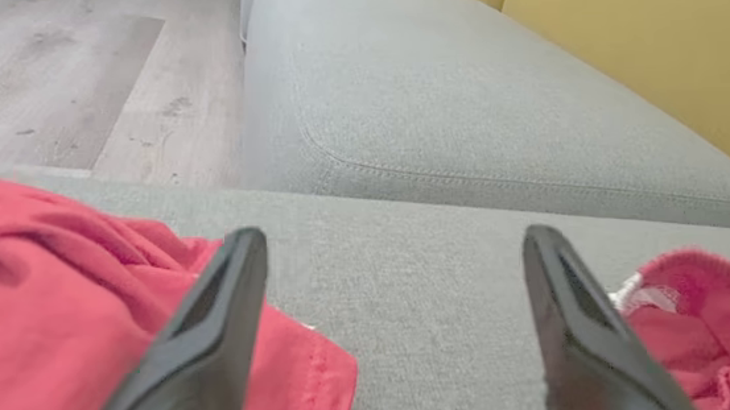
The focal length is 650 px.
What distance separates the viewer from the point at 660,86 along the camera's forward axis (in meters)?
0.981

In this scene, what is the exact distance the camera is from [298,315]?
282mm

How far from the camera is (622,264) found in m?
0.379

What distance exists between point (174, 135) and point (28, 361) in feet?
4.208

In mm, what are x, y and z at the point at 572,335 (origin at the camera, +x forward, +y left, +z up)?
(85, -28, -18)

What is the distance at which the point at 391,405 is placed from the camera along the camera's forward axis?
0.243 m

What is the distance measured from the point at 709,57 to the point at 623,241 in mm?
618

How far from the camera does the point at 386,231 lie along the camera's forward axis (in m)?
0.376

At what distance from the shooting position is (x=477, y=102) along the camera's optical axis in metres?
0.691

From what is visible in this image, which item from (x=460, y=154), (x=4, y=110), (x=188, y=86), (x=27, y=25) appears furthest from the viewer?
(x=27, y=25)

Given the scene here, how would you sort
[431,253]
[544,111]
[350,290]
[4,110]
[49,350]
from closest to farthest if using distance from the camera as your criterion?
[49,350] → [350,290] → [431,253] → [544,111] → [4,110]

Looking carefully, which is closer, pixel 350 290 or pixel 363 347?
pixel 363 347

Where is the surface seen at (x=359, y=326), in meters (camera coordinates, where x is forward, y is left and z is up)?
(0.284, 0.002, -0.054)

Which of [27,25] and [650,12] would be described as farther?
[27,25]

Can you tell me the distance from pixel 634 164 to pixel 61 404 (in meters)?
0.625

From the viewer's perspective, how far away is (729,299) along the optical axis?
10.10 inches

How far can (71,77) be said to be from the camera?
1581 millimetres

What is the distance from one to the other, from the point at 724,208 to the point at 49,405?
2.256 ft

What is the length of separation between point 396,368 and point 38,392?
14.8cm

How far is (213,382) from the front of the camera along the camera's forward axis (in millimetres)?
82

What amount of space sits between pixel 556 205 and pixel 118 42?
1643 mm

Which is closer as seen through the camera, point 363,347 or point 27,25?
point 363,347

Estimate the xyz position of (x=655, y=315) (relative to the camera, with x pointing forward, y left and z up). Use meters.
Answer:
(0.274, -0.126, -0.048)
